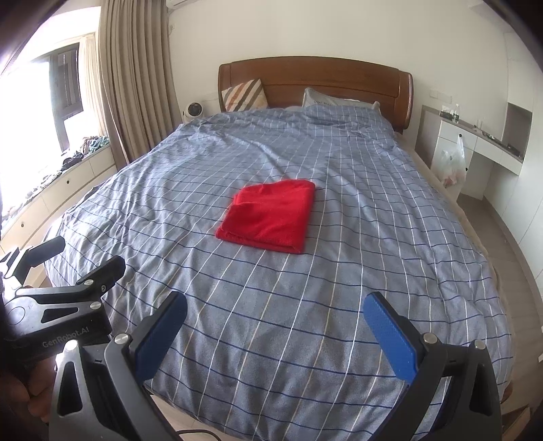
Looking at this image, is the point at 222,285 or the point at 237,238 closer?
the point at 222,285

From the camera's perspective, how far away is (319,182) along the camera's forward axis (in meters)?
0.613

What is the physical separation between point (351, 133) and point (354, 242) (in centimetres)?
93.7

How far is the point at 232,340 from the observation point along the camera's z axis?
0.922 feet

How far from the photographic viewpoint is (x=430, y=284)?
0.327 meters

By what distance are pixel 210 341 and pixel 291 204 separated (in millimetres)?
342

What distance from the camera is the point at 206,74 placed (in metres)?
1.671

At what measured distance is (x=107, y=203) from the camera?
1.981 ft

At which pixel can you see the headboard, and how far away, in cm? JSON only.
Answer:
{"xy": [322, 81], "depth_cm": 141.5}

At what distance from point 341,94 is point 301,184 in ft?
4.762

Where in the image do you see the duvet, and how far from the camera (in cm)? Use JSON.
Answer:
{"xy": [373, 237], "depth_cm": 44.0}

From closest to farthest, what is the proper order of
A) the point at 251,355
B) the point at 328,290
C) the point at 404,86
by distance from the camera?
1. the point at 251,355
2. the point at 328,290
3. the point at 404,86

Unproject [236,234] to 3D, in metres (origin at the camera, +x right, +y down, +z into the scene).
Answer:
(-0.078, 0.002, 0.418)

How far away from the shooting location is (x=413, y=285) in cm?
32.8

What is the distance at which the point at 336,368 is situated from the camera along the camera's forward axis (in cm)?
24.2

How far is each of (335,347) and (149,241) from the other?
0.459 m

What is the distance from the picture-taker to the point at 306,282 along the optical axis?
350 millimetres

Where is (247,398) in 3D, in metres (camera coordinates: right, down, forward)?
(-0.039, 0.242, 0.237)

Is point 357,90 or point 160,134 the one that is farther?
point 160,134
